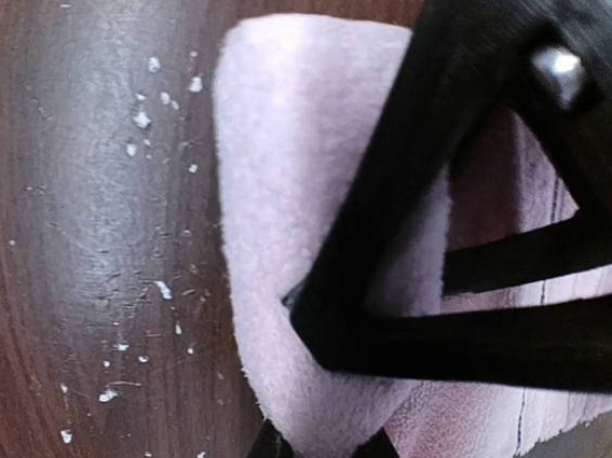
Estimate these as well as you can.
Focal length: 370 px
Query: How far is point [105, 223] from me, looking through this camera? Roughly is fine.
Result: 9 cm
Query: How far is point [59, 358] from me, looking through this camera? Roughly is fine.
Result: 10 cm
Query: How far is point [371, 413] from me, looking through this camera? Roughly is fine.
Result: 7 cm
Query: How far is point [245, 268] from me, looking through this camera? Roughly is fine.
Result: 8 cm
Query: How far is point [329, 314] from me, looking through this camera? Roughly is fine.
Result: 6 cm
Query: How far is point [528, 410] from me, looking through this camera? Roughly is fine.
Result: 12 cm
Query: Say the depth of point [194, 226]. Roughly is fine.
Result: 10 cm
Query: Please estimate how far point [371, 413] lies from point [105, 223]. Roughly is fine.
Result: 8 cm
